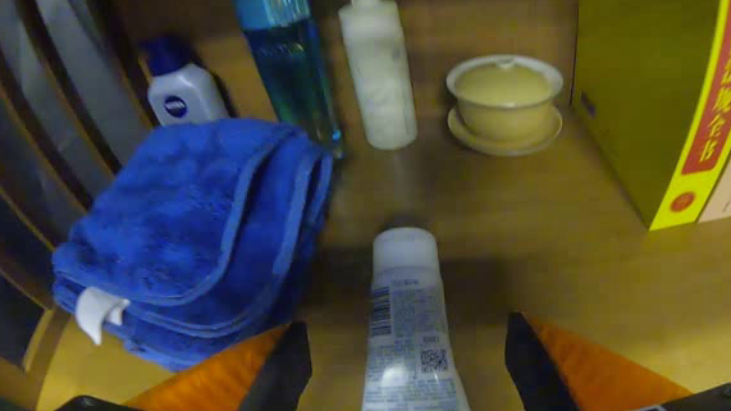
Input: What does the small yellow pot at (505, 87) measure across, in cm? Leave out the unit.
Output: 6.6
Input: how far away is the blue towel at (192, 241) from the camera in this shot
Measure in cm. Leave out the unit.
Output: 19.3
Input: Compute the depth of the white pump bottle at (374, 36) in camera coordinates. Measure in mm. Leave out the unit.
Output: 279
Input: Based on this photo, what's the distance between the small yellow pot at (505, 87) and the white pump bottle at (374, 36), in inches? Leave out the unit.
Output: 3.9
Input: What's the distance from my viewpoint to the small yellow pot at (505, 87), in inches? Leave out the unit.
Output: 11.0
